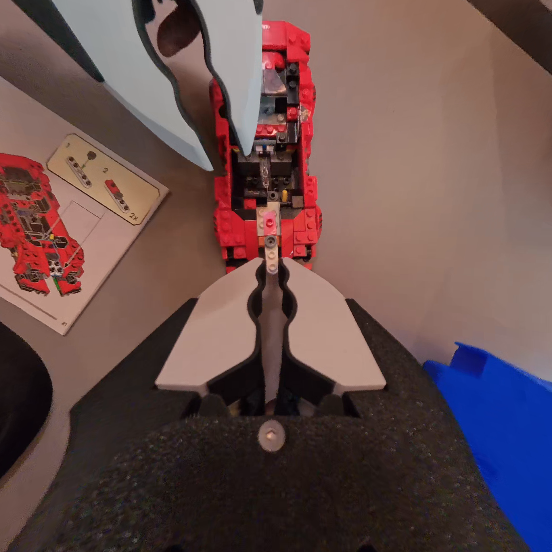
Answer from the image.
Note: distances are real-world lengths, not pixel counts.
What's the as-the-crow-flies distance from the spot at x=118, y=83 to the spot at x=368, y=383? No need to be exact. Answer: 0.14 m.
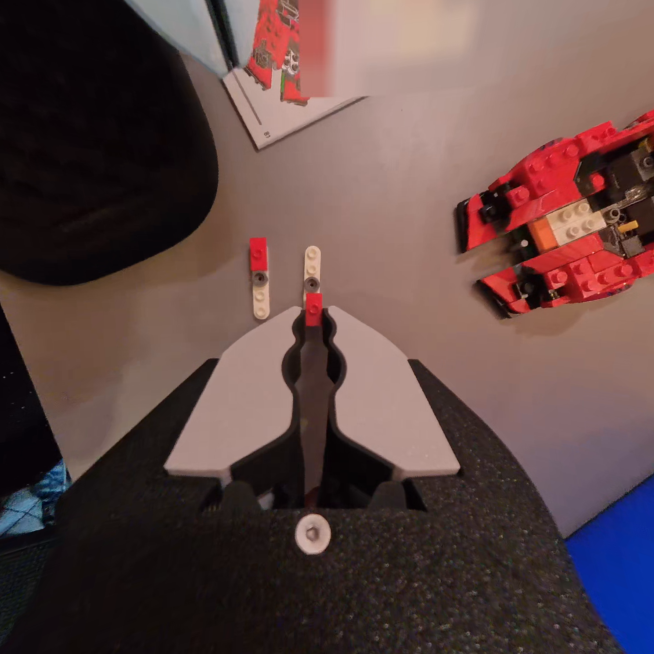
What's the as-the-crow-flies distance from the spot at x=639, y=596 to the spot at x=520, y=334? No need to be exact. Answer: 0.11 m.
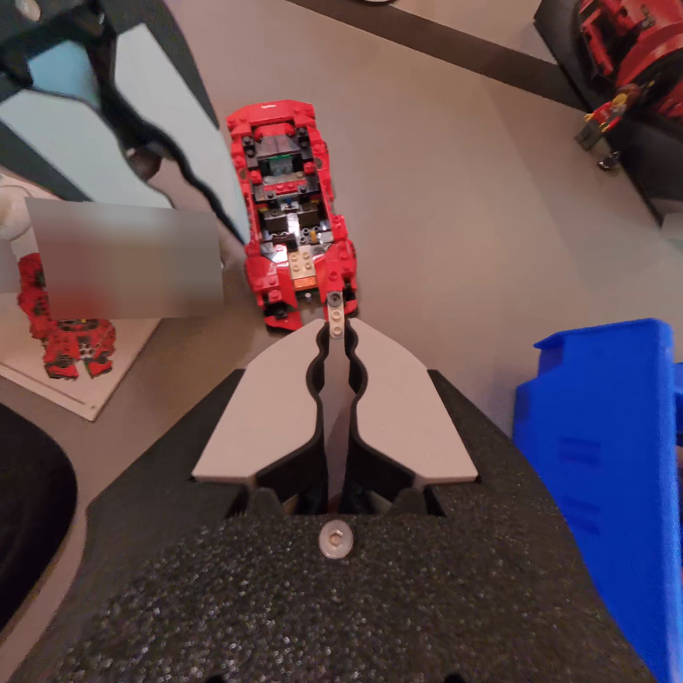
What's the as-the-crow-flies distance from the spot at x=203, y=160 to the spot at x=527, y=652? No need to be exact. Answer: 0.19 m.
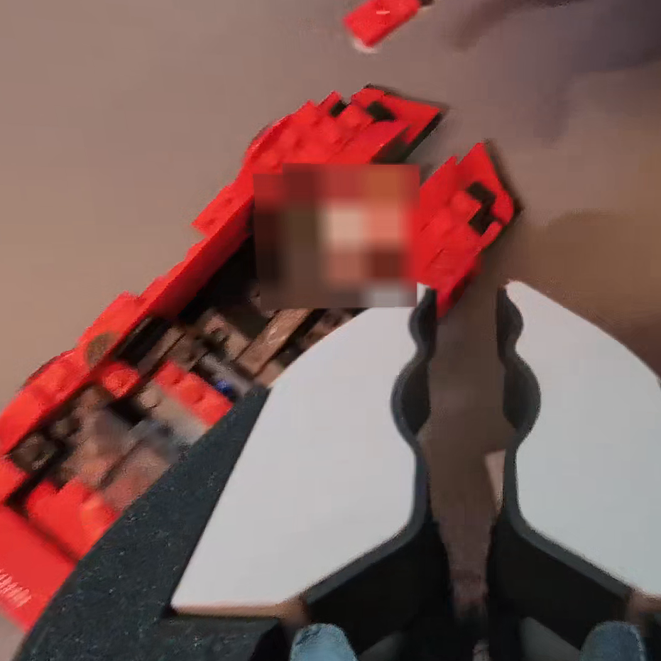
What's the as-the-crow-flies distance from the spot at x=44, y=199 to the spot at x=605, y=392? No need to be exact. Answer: 0.18 m.
